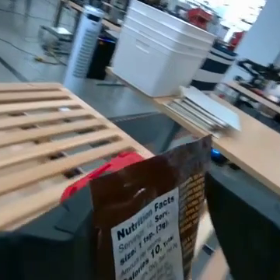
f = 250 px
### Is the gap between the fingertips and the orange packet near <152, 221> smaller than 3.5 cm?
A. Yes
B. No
A

